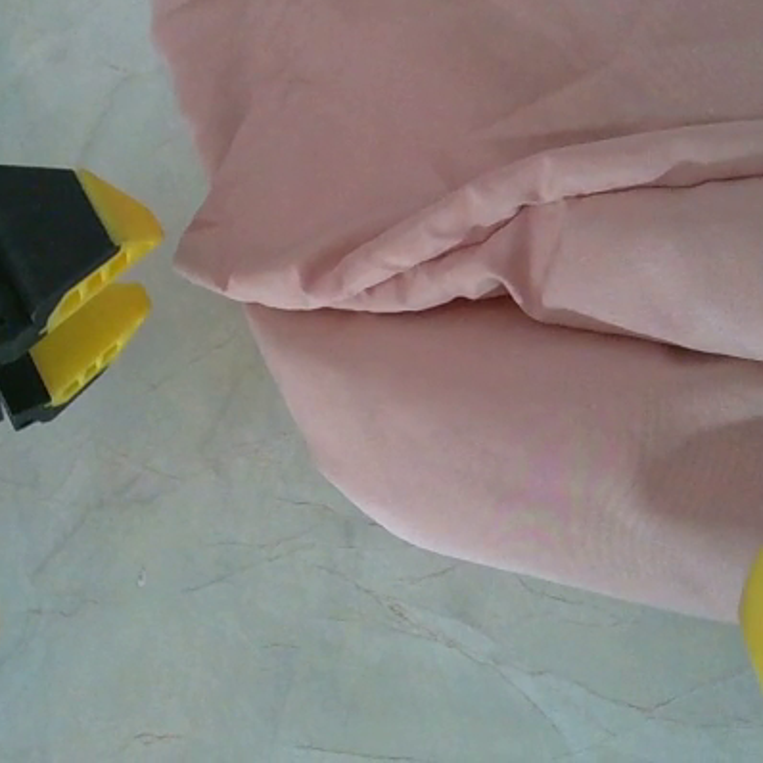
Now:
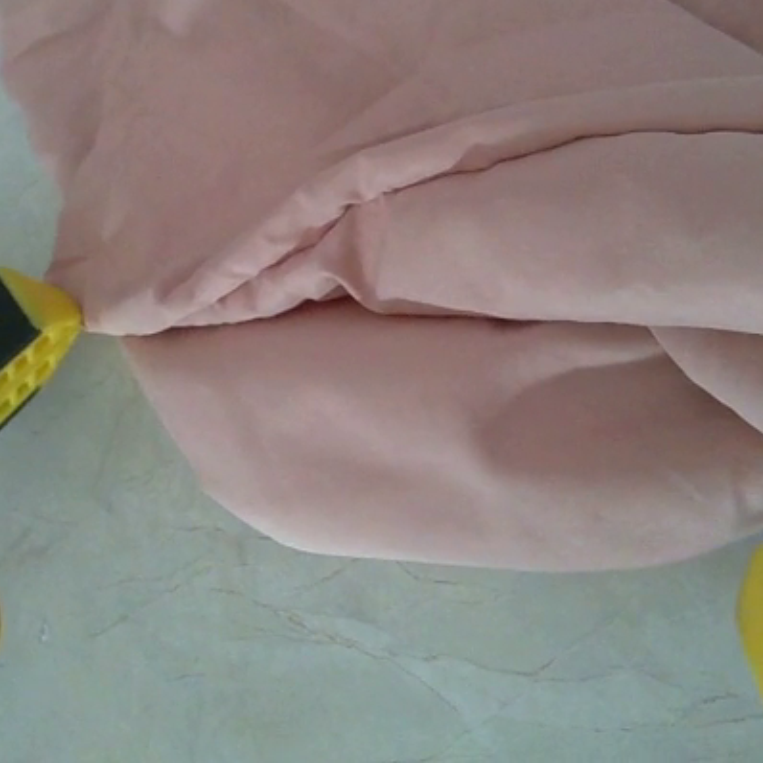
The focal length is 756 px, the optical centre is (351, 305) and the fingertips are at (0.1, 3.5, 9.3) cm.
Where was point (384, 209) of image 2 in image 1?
[563, 214]
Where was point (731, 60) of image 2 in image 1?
out of view
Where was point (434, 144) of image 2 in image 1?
[634, 153]
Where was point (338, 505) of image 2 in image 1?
[468, 509]
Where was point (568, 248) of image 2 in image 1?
out of view
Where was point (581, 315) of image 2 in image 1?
out of view
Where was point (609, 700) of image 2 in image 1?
[730, 753]
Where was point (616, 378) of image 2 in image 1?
out of view
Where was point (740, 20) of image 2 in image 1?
out of view
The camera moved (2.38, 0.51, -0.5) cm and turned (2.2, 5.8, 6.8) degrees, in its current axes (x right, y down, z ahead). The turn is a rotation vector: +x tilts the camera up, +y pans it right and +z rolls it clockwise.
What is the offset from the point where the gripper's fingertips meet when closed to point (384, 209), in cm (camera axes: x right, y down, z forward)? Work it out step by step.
In image 1: (563, 214)
Lens distortion: small
Corrected for the turn = (563, 214) rotated by (-2.2, -5.8, -6.8) degrees = (472, 226)
Parallax in x = 472 - 384 = 88 px
Pixels from centre = 472 - 351 = 121 px
Depth = (focal length * move right - pixels from centre * move ahead) / parallax = (756 * 2.38 - 121 * (-0.5)) / 88 = (1799.28 - (-60.5)) / 88 = 1859.78 / 88 = 21.1 cm
Right of the camera = (x - centre x) * depth / focal length = (384 - 351) * 21.1 / 756 = 0.9 cm
Down from the camera = (y - centre y) * depth / focal length = (209 - 305) * 21.1 / 756 = -2.7 cm
From the fingertips = (right, down, depth) - fingertips = (0.9, -2.7, 21.1) - (0.1, 3.5, 9.3) = (0.8, -6.2, 11.8) cm
Is that point where the fingertips would close? no
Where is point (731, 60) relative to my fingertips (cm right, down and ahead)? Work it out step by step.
In image 1: out of view, so can't triangulate
Depth by eye ~ 17.7 cm
Right of the camera = (x - centre x) * depth / focal length = (731 - 351) * 17.7 / 756 = 8.9 cm
Down from the camera = (y - centre y) * depth / focal length = (60 - 305) * 17.7 / 756 = -5.7 cm
From the fingertips = (right, down, depth) - fingertips = (8.9, -5.7, 17.7) - (0.1, 3.5, 9.3) = (8.8, -9.2, 8.4) cm
Is that point where the fingertips would close? no
